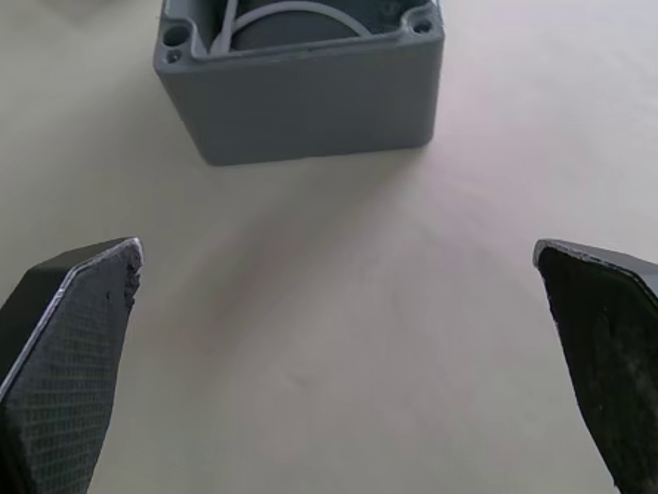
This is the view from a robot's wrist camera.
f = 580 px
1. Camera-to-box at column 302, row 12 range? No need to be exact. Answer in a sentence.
The box at column 302, row 12 sits 0.19 m from the camera.
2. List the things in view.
An open grey box, a light-coloured cable inside it, two dark gripper fingers and a pale surface.
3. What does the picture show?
A gripper with two dark fingers is open over a pale surface, with an open grey box holding a light-coloured cable ahead of it.
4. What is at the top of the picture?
An open grey box
